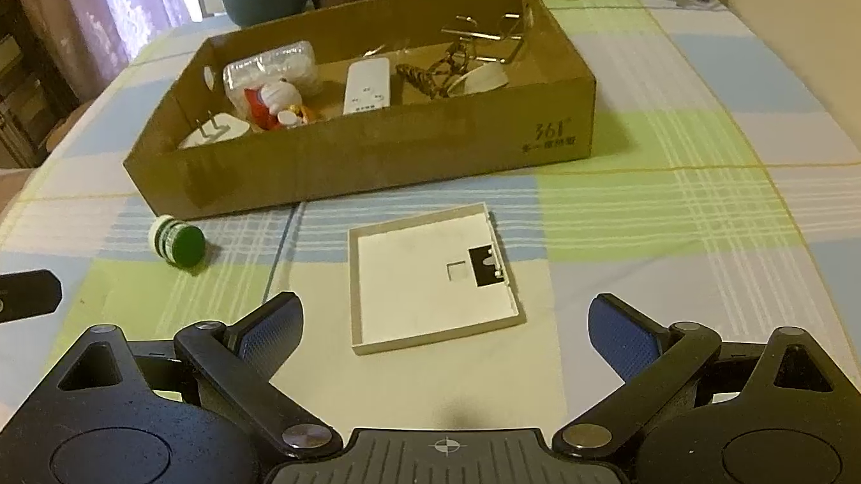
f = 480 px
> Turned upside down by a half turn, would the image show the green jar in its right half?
yes
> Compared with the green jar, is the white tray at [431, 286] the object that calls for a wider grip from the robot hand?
yes
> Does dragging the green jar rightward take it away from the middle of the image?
no
